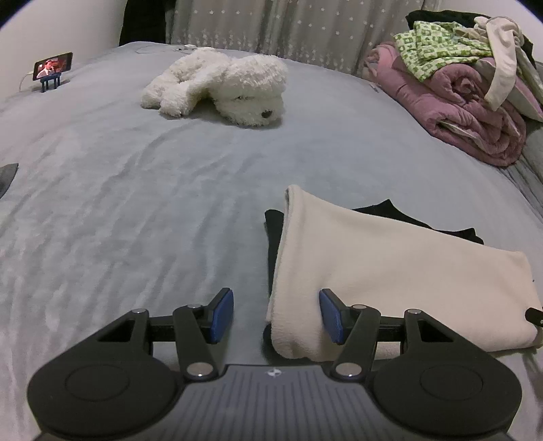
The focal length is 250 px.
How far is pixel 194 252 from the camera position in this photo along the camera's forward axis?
19.5cm

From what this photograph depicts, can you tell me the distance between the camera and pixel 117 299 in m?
0.151

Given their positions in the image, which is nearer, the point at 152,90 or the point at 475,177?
the point at 152,90

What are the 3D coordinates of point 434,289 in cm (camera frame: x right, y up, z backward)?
(13.5, -4.7, -17.9)

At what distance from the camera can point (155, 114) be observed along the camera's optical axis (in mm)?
358

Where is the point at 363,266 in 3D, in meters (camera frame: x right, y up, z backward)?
(0.067, -0.025, -0.180)

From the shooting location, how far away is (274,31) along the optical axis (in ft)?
5.321

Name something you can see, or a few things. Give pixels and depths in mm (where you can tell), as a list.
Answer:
- white plush dog [224, 88]: 338 mm
- rolled mauve blanket [468, 112]: 592 mm
- small blue stand [51, 77]
- green-check cloth [438, 48]: 581 mm
- folded cream garment [390, 271]: 183 mm
- black garment [273, 234]: 225 mm

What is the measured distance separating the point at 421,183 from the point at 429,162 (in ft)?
0.472

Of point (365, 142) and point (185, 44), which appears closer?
point (365, 142)

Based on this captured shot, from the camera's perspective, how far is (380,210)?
0.856 feet

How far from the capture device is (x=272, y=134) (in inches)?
14.64

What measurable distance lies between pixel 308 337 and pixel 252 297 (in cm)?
5.7

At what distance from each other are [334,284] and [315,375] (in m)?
0.110

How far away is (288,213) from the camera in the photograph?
0.636ft

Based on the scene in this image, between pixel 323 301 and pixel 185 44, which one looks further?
pixel 185 44

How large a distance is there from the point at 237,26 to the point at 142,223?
2294 millimetres

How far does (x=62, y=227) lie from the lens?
177mm
